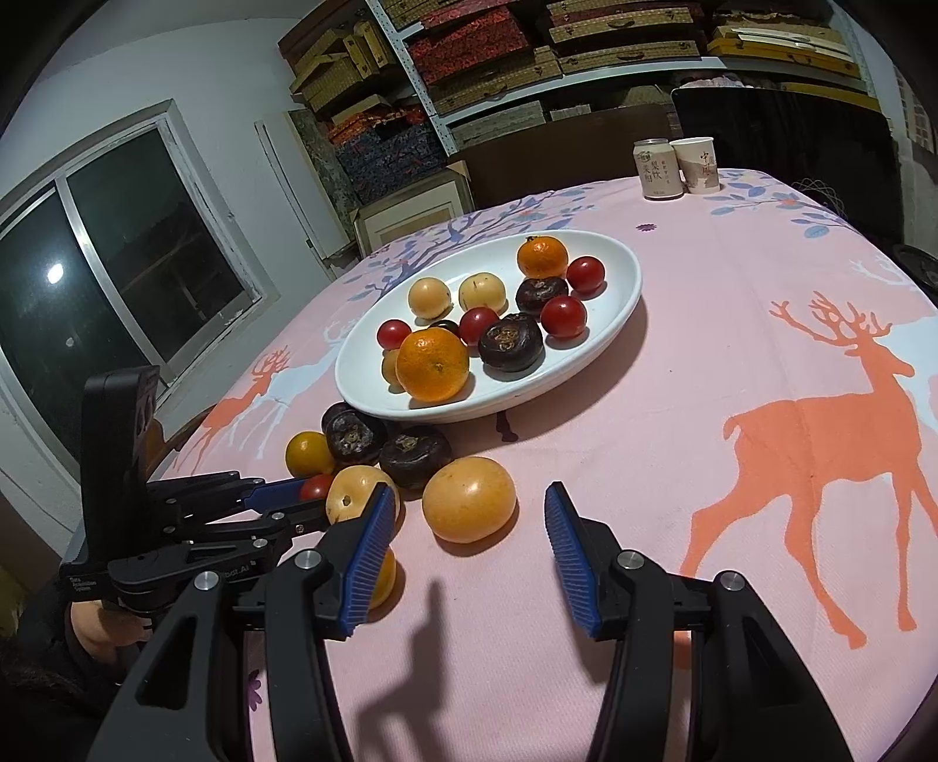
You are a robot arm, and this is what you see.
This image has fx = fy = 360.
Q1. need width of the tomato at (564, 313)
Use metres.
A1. 0.030 metres

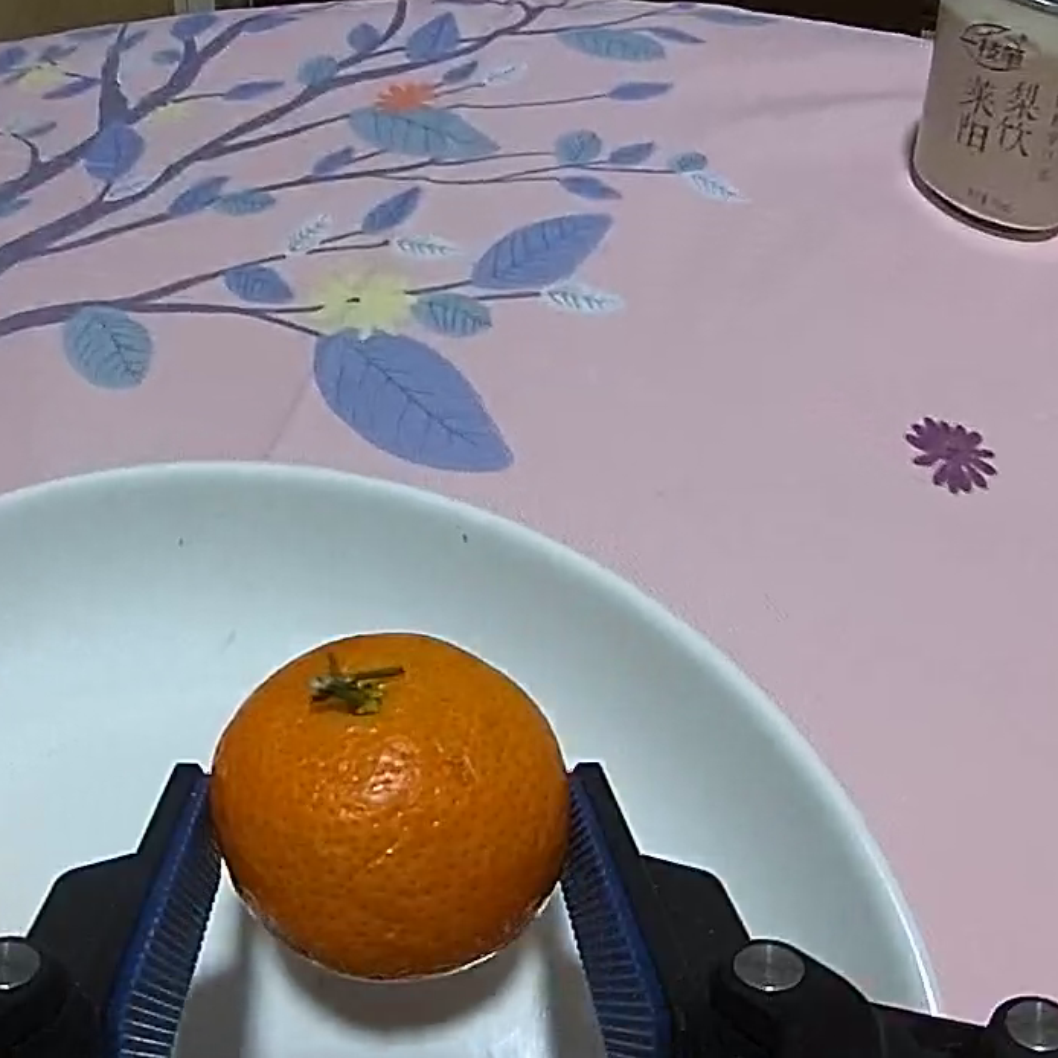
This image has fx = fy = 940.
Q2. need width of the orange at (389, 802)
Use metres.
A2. 0.042 metres

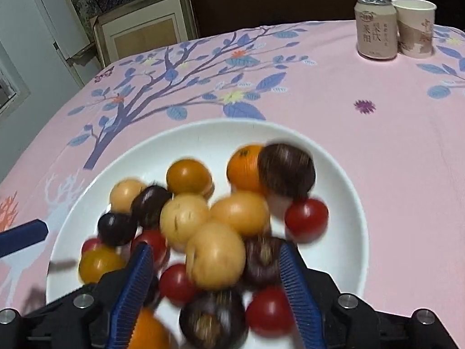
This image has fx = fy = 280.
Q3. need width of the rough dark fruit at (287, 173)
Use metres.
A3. 0.041 metres

